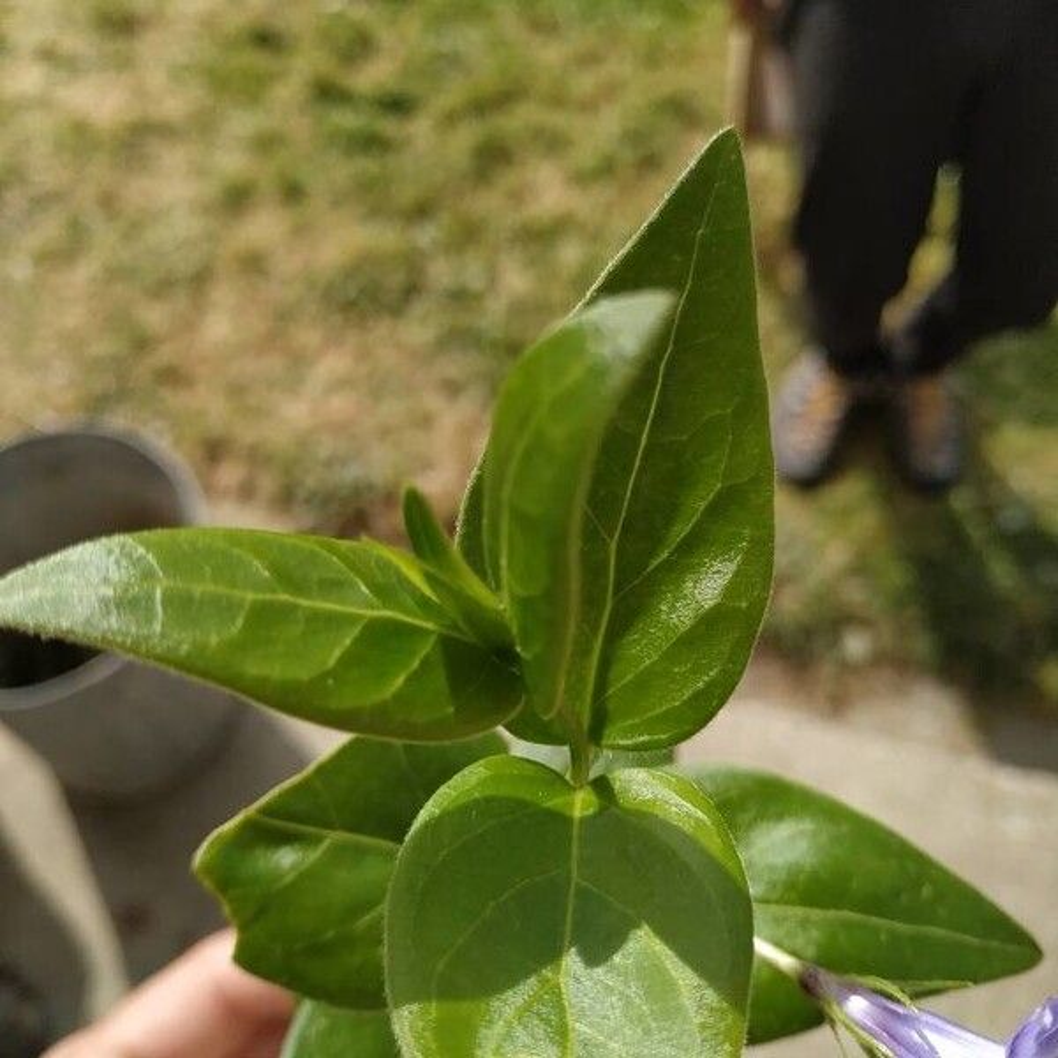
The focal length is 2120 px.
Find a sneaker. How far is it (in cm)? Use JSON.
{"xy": [812, 420], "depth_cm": 311.5}
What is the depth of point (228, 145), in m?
3.544
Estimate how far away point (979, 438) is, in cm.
312.3
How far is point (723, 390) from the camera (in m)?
1.173
